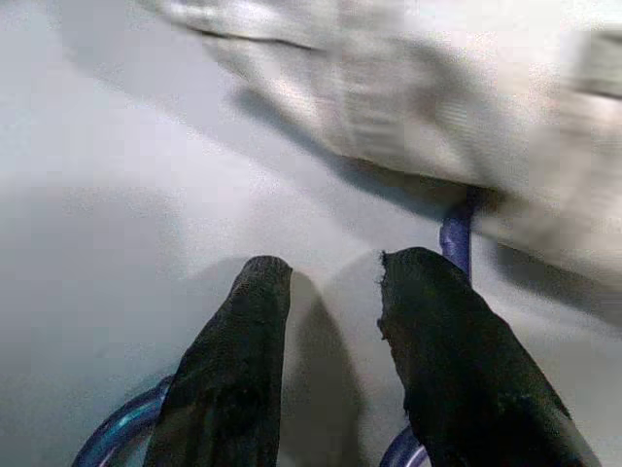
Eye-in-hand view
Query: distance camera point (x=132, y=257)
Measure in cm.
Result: 11.2 centimetres.
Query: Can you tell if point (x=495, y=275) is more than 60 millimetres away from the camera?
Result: Yes.
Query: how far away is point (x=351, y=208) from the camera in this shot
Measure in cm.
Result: 11.1 centimetres.
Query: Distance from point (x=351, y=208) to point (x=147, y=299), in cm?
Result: 6.2 centimetres.
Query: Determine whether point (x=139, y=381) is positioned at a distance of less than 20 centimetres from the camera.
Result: Yes.
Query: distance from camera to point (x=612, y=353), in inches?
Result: 3.8 inches.
